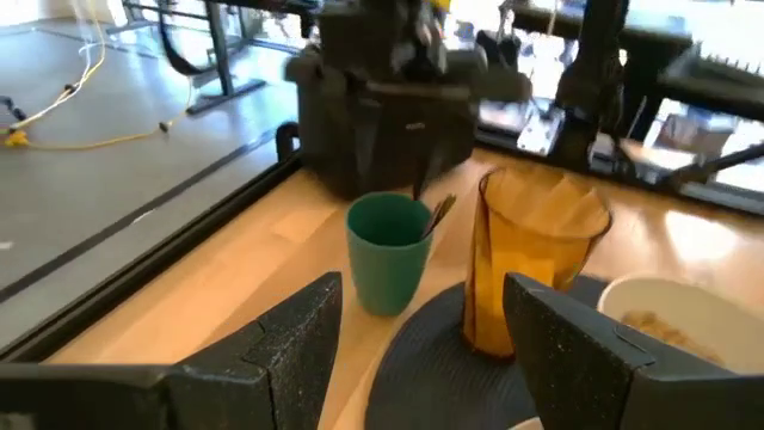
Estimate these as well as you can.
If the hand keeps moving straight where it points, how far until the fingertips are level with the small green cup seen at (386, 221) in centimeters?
It's 24.2 centimeters.
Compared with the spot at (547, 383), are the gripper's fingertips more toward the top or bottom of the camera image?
The gripper's fingertips are closer to the top edge than the spot at (547, 383).
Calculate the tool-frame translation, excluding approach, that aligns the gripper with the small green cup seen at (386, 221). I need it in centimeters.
Go 1.1 centimeters left and 7.0 centimeters down.
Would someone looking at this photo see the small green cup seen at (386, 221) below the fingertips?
No.
